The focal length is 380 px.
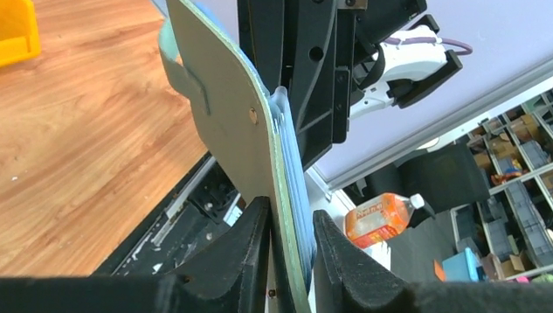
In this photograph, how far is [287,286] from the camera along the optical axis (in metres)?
0.118

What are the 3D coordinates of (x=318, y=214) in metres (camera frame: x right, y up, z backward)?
(0.014, -0.019, -0.125)

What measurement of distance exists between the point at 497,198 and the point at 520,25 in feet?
16.088

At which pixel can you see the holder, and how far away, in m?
[216, 77], 0.161 m

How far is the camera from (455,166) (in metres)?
2.646

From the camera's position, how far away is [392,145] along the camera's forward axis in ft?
2.965

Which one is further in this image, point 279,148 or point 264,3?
point 264,3

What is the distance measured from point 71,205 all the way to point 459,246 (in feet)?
16.213

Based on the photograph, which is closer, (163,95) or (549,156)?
(163,95)

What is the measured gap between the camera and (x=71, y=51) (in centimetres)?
58.4

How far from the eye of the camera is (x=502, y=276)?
155.77 inches

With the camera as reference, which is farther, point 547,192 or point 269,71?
point 547,192

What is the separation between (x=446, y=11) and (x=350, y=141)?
1.164 feet

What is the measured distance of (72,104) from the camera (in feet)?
1.777

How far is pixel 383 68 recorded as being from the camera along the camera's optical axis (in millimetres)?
394

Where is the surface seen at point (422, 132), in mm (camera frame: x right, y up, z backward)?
(339, 56, -859)

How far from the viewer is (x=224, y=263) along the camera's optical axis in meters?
0.085

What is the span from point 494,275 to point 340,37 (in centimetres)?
462.6
